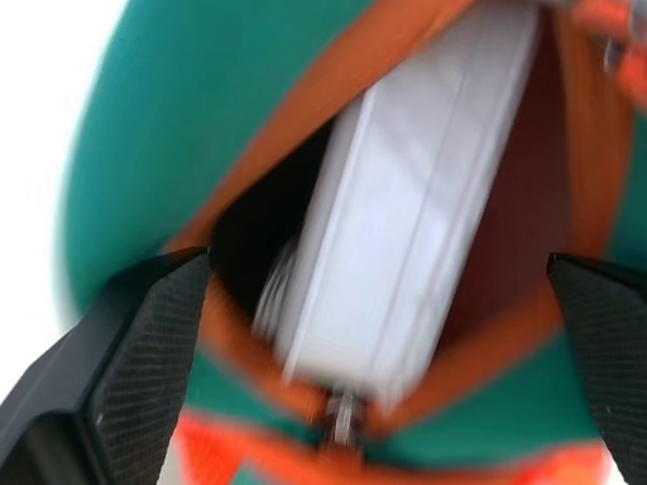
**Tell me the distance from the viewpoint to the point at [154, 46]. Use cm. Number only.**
6.8

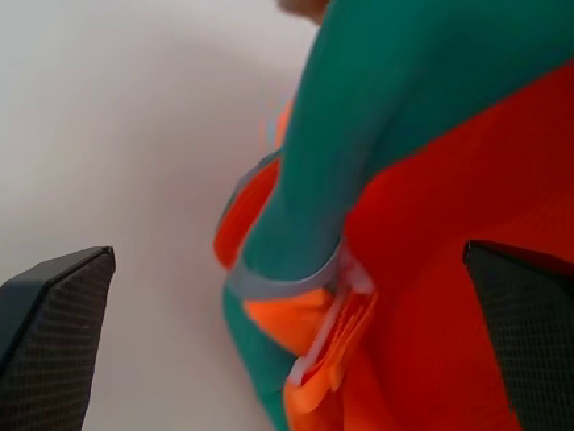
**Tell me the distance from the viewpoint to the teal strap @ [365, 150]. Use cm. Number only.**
9.3

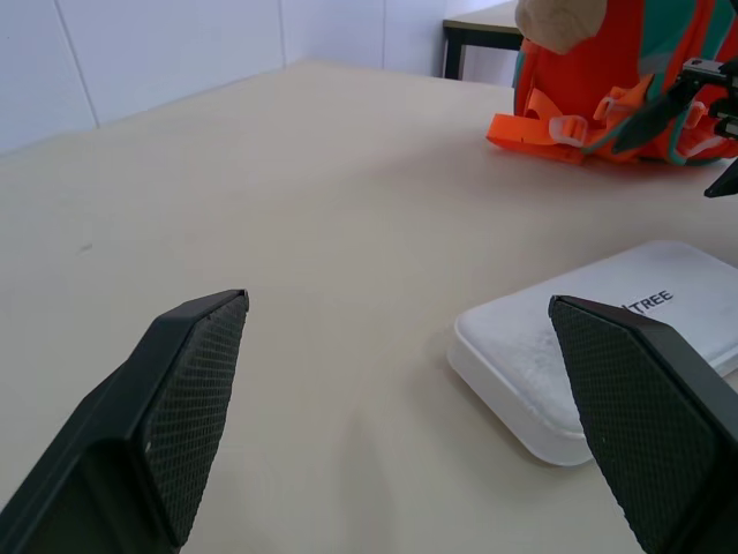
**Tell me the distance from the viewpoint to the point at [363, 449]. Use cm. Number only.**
18.6

